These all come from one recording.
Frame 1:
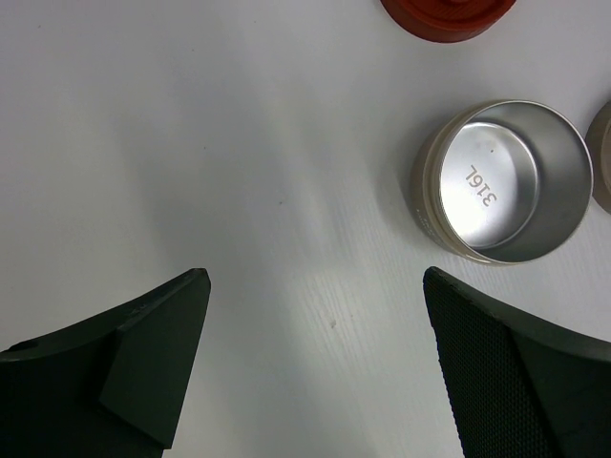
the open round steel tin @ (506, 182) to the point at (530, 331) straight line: 9.6 inches
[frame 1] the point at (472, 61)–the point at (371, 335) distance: 9.1 inches
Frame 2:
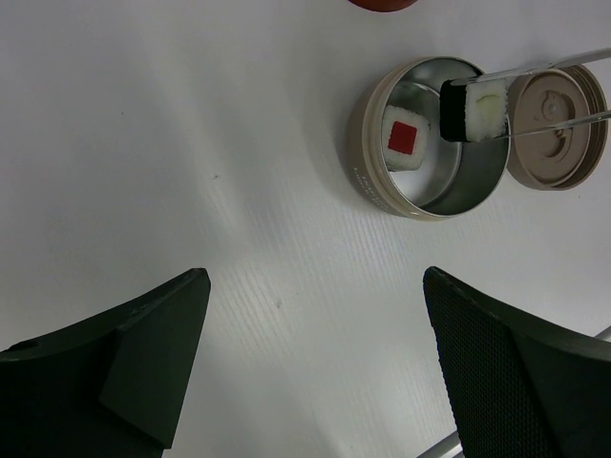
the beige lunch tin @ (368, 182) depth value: 10.4 inches
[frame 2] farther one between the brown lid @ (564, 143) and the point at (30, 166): the brown lid @ (564, 143)
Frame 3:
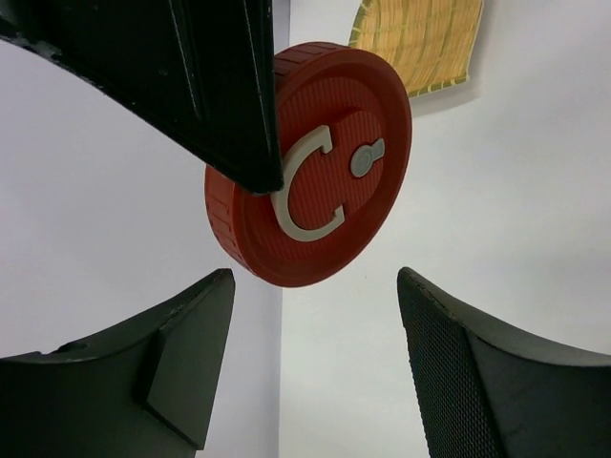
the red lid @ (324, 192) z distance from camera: 6.6 inches
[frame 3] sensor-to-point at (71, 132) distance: 21.8 inches
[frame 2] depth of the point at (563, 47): 13.6 inches
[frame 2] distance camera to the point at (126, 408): 3.4 inches
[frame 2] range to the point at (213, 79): 9.9 inches
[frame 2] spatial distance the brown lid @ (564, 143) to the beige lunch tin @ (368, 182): 8.7 inches
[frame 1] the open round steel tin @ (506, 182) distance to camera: 11.6 inches
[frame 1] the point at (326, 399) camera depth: 11.8 inches
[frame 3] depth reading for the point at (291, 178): 5.9 inches
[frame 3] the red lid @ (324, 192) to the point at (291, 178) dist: 0.9 inches
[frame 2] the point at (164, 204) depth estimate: 9.8 inches
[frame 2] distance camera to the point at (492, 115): 10.1 inches
